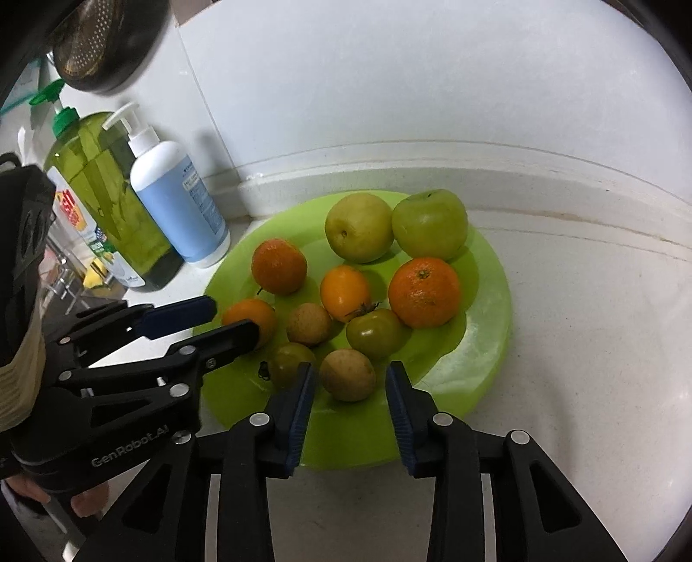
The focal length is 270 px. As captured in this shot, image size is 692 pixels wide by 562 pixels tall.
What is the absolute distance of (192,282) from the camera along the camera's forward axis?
24.4 centimetres

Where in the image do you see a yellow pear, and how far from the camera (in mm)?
(358, 227), 169 mm

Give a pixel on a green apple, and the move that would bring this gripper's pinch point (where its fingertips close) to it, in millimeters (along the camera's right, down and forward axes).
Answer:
[430,224], offset (46, -79, 18)

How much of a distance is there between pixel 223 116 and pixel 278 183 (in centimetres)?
9.6

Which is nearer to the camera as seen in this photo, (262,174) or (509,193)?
(509,193)

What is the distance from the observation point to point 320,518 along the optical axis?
0.343ft

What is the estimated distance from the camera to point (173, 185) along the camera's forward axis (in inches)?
6.91

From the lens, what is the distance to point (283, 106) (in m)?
0.189

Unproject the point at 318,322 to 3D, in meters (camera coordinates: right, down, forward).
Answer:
(-0.018, 0.015, 0.152)

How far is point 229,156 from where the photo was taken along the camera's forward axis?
0.779 feet

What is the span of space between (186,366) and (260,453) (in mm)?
53

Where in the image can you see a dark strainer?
[104,43]

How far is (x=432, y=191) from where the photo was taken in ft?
0.511

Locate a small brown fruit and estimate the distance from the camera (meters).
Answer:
(347, 374), 0.124 meters

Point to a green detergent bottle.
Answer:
[108,203]

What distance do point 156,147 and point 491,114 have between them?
0.932ft

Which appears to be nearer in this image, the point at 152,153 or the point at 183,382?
the point at 183,382

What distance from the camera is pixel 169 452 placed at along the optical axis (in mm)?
53

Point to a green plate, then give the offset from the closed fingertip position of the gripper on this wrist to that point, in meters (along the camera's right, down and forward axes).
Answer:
[489, 311], offset (0.080, -0.028, 0.011)

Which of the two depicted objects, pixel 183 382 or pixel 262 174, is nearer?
pixel 183 382

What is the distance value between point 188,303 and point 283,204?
16.2 centimetres

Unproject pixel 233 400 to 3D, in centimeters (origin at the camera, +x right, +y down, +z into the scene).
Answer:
(-6.9, 6.2, 14.0)

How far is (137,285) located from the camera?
23.5 centimetres
